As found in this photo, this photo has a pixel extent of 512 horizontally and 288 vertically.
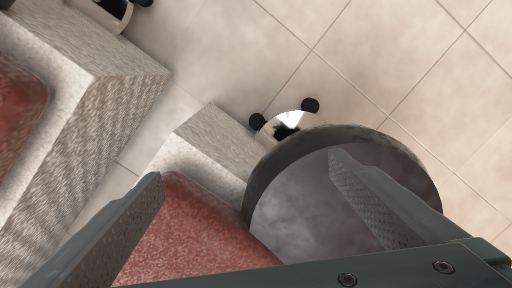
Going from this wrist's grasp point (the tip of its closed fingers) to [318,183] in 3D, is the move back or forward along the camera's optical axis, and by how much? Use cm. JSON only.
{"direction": "forward", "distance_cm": 28.8}

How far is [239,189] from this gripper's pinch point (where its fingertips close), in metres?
0.396

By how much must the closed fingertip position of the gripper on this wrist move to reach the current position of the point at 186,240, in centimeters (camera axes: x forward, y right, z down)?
(29.1, -12.2, 15.7)

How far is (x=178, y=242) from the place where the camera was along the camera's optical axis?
0.499 m

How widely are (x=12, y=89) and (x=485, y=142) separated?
1.660 metres

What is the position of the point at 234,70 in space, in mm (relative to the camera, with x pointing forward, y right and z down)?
(1105, -89, -306)

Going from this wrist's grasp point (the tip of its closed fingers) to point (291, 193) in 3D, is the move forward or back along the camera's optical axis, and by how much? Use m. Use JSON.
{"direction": "forward", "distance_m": 0.296}

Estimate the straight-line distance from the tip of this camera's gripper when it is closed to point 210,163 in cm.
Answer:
38.1

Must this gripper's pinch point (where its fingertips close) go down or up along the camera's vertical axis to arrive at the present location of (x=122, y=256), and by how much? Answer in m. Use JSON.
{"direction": "down", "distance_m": 0.034}

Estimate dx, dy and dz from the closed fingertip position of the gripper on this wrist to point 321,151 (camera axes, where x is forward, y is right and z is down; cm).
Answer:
(28.6, 12.9, -1.0)

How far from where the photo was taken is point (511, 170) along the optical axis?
1268mm

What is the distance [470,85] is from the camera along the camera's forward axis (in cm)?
115.6

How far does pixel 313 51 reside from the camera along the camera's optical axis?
43.16 inches

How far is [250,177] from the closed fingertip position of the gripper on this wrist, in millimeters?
386

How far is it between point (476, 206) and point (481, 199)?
0.041m

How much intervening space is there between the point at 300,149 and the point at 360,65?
0.779 meters

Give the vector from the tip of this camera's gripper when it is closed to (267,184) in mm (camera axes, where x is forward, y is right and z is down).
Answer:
(305, 30, 54)

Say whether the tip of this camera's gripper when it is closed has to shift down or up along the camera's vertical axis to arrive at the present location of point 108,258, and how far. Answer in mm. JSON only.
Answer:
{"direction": "down", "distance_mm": 30}

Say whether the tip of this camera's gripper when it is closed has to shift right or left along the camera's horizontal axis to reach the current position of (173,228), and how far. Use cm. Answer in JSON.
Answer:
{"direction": "left", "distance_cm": 14.4}

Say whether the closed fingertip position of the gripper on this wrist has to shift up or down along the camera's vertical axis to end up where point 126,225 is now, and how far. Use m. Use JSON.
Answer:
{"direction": "down", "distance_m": 0.021}
